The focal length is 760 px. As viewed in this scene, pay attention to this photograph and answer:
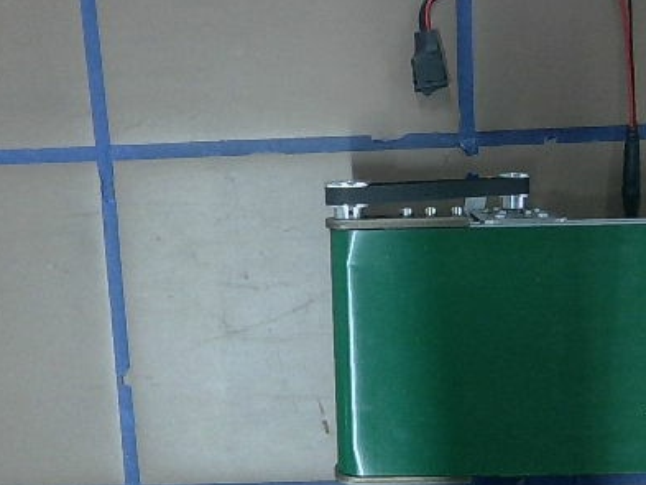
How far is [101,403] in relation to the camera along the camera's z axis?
0.543 metres

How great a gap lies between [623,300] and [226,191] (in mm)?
260

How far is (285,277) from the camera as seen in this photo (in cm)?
51.8

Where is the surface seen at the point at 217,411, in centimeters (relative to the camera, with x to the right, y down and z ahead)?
(-7.3, 11.9, 53.7)

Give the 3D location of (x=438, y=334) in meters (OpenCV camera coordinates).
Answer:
(0.066, 0.053, 0.433)

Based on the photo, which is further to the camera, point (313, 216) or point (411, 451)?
point (313, 216)

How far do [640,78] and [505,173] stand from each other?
0.344 feet

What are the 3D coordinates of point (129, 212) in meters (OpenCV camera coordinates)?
(-0.130, -0.020, 0.520)

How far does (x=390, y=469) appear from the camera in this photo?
1.470 ft

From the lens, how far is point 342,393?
44.8cm

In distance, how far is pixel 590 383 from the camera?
429 mm

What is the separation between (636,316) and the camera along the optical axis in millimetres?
421

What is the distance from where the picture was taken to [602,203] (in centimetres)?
49.3

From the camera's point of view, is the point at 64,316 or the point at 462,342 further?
the point at 64,316

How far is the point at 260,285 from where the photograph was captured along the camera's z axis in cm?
52.1

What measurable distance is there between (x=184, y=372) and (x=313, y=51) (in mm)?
235

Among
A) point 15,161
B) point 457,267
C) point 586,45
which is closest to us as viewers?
point 457,267

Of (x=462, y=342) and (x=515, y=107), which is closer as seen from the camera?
(x=462, y=342)

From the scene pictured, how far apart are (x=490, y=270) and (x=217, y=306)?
0.197m

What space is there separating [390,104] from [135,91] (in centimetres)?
16.8

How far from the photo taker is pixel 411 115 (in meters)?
0.495

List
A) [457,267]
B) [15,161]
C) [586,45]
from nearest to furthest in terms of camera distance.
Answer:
1. [457,267]
2. [586,45]
3. [15,161]

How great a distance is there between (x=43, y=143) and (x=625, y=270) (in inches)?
14.87
